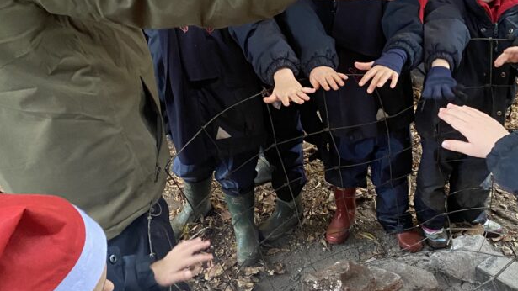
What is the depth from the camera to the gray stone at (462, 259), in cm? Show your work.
Edges: (429, 255), (495, 255)
Real span parallel to the image plane ≈ 28.6 cm
Span in the image = 495 - 429 = 66 px
Focal length ≈ 550 px
Distance from the camera = focal length · real span / span in the image = 550 · 28.6 / 66 = 238.3 cm
